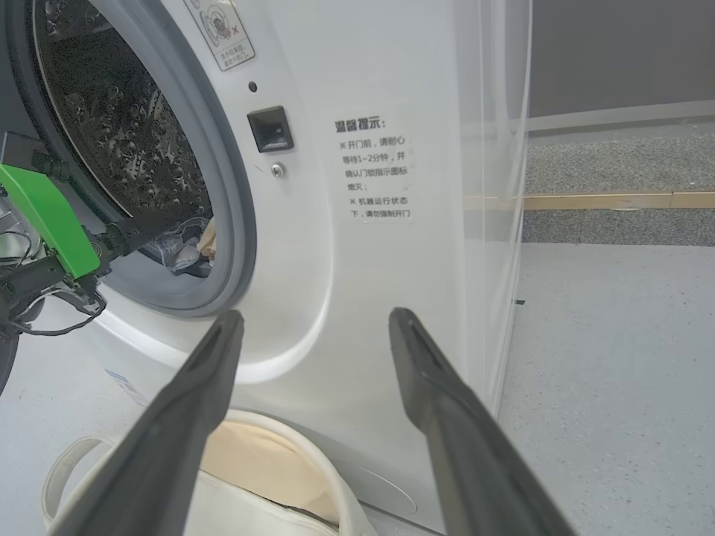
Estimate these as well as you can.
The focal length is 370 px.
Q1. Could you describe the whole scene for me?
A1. A white front-loading washing machine with Chinese text printed on its front stands on a pale floor, with some fabric visible inside its drum. A robot arm with a green part reaches in from the left, and two dark gripper fingers rise from the bottom of the view. A cream-coloured container with a handle sits below the machine, and a wooden strip runs along the background on the right.

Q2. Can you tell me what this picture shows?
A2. A robot's gripper is in front of a white front-loading washing machine, while another arm with a bright green part reaches towards its open drum.

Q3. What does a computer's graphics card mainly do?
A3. Renders images for display

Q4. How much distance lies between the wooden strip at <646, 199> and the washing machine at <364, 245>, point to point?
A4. 76.0 cm

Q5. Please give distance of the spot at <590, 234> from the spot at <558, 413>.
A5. 41.7 cm

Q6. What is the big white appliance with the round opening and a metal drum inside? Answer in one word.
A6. Washer

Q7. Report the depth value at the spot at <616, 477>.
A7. 45.8 cm

